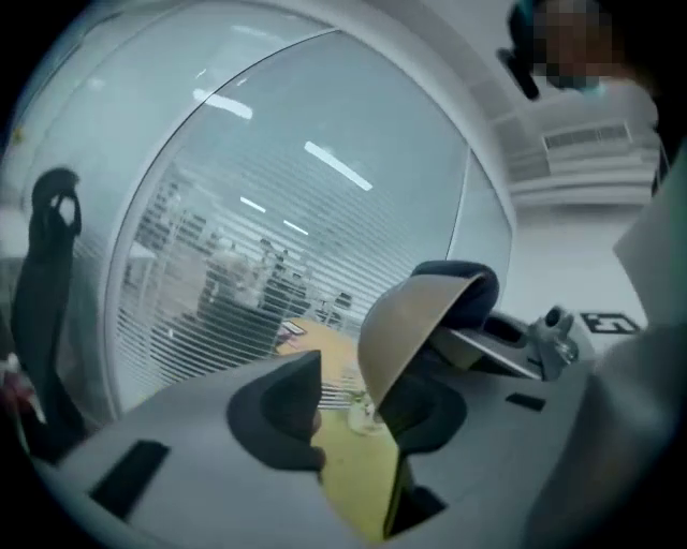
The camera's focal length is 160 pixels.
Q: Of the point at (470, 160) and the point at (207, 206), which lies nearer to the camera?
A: The point at (207, 206)
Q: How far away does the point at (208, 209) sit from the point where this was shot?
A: Roughly 30.7cm
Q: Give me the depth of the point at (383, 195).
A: Roughly 49.7cm
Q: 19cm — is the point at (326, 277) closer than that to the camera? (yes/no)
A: No
